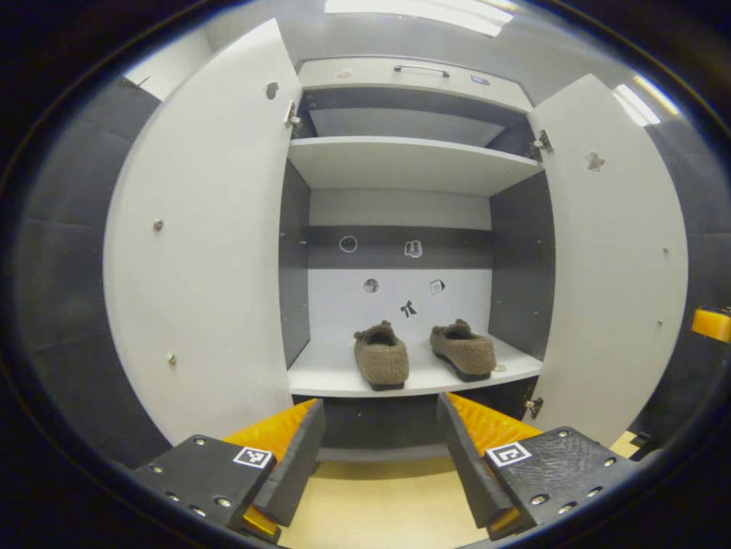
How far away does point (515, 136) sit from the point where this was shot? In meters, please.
Roughly 0.437 meters from the viewpoint.
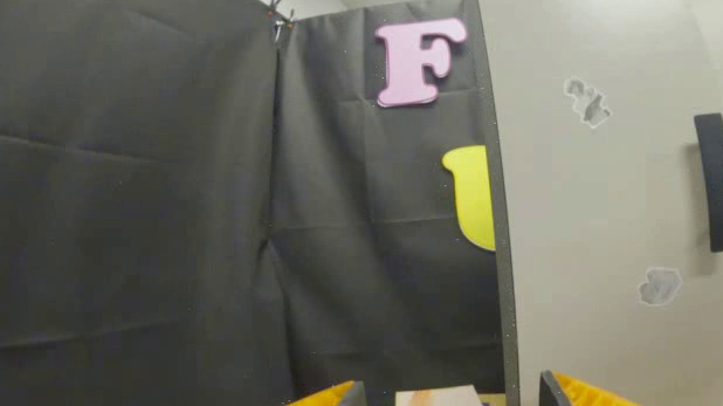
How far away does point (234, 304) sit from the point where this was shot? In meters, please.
Roughly 0.969 meters from the viewpoint.
